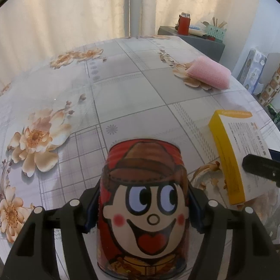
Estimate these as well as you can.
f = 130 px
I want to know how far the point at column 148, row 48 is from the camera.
about 29.0 centimetres

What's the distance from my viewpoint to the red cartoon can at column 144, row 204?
about 6.0 centimetres

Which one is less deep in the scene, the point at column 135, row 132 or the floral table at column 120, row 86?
the point at column 135, row 132

